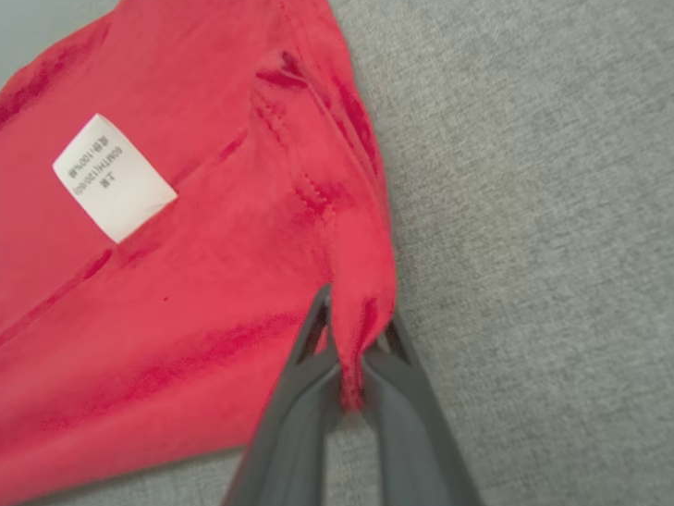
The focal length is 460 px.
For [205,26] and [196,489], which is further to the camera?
[205,26]

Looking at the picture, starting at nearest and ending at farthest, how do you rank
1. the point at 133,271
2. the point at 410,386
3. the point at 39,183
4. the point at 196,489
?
the point at 410,386, the point at 196,489, the point at 133,271, the point at 39,183

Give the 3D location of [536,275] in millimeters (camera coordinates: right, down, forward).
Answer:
(46, 5, 105)

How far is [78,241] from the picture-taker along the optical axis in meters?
0.17

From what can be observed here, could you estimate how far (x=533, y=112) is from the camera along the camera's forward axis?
0.12 m

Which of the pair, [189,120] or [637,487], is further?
[189,120]

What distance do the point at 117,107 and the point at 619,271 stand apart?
0.629ft

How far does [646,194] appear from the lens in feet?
0.33

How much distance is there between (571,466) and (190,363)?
0.10m

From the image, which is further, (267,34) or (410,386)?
(267,34)

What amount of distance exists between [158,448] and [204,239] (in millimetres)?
61

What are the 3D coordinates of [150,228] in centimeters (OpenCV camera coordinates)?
(-6.2, -0.8, 15.2)

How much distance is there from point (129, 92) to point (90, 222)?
5.9cm

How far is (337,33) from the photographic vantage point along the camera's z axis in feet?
0.52

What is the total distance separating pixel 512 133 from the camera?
11.9 centimetres

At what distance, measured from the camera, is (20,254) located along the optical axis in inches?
7.38

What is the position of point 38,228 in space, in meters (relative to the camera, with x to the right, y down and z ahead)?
(-0.125, -0.010, 0.189)

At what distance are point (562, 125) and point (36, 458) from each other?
18.1 centimetres

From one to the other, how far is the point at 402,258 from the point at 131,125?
0.422 feet

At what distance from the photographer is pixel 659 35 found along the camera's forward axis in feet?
0.37

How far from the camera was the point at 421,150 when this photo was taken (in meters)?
0.13

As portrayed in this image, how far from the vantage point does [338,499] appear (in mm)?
110

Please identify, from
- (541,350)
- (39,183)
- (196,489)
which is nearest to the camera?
(541,350)
